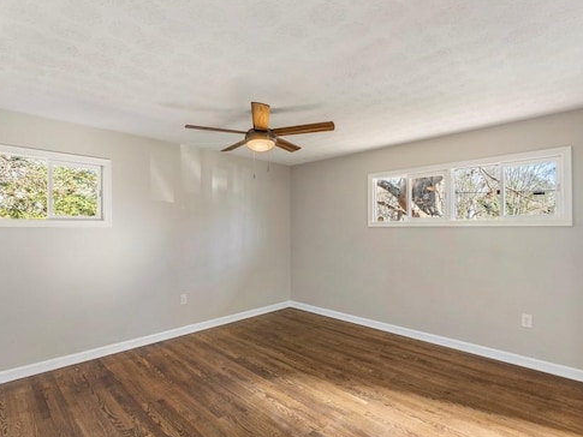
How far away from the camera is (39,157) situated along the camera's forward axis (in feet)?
10.1

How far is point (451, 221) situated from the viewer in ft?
12.7

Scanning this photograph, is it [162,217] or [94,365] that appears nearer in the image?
[94,365]

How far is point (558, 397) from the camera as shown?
2.71 m

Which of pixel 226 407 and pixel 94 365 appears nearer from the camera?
pixel 226 407

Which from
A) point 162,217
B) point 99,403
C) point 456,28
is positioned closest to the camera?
point 456,28

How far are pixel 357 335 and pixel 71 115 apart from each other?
397cm

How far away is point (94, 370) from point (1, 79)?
2581 mm

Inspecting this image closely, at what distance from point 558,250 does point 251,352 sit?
10.4ft

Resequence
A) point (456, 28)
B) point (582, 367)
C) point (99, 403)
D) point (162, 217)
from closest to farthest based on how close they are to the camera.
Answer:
point (456, 28), point (99, 403), point (582, 367), point (162, 217)

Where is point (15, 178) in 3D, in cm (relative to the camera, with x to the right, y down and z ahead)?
(-258, -38, 297)

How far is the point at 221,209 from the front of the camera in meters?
4.66

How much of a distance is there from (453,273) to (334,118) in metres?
2.21

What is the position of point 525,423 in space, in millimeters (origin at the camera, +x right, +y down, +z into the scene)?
(1634, 1435, 2364)

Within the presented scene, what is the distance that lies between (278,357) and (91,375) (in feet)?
5.89

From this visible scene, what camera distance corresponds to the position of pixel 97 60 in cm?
207

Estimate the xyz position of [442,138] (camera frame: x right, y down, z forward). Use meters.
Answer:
(1.74, -0.92, 3.94)

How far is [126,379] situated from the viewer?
289cm

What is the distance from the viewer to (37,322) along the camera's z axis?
3.01 metres

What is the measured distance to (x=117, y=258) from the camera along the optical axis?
3562 millimetres

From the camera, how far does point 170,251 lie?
4.05 m

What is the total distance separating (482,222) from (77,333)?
440 cm

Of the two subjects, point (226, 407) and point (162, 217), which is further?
point (162, 217)
